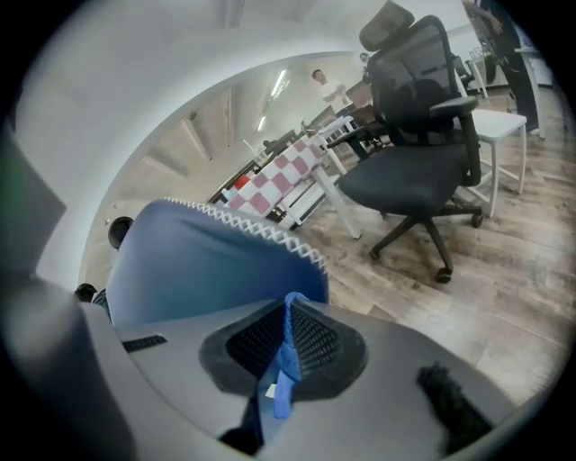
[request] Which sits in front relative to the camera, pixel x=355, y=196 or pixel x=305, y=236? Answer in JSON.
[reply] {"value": "pixel x=355, y=196"}
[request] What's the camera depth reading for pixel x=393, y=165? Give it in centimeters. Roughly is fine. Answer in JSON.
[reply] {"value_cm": 45}
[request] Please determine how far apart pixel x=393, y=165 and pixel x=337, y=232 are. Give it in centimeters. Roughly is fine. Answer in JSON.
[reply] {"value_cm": 74}
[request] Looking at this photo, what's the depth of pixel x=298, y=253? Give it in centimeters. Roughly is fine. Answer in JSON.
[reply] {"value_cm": 11}
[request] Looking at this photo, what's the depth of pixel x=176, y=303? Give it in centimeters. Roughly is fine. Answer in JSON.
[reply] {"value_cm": 13}
